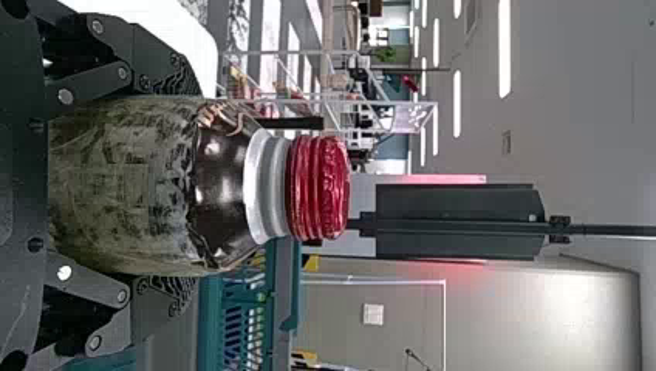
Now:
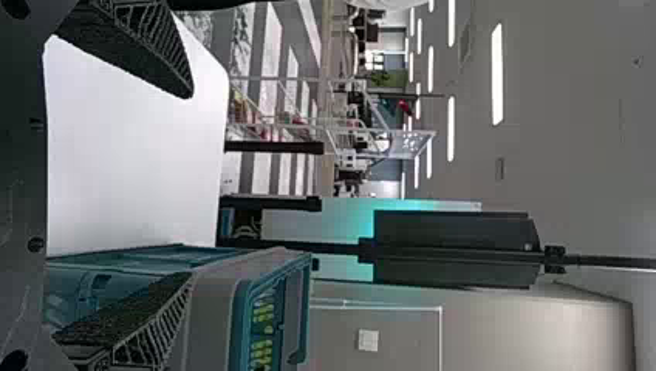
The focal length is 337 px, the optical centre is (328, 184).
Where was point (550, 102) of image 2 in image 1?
[559, 72]
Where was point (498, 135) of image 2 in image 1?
[505, 107]
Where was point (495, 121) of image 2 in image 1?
[502, 94]
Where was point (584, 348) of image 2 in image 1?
[588, 318]
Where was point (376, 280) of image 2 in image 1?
[379, 255]
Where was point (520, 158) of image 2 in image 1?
[527, 131]
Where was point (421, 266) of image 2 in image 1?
[423, 239]
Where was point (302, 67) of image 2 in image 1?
[303, 42]
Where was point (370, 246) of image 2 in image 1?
[371, 220]
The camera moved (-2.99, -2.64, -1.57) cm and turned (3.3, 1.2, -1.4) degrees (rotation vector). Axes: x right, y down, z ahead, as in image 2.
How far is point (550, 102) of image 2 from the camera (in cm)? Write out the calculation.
Match in image 1: (559, 72)
Lens distortion: small
With the camera's turn undone = (559, 72) rotated by (-3.3, -1.2, 1.4) degrees = (547, 100)
Disparity in x = 547 - 550 = -3 px, too small to triangulate
Depth by eye ≈ 315.0 cm
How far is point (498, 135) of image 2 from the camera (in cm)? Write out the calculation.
Match in image 1: (505, 107)
Lens distortion: small
With the camera's turn undone = (505, 107) rotated by (-3.3, -1.2, 1.4) degrees = (496, 132)
Disparity in y = 132 - 135 = -3 px, too small to triangulate
Depth by eye ≈ 420.1 cm
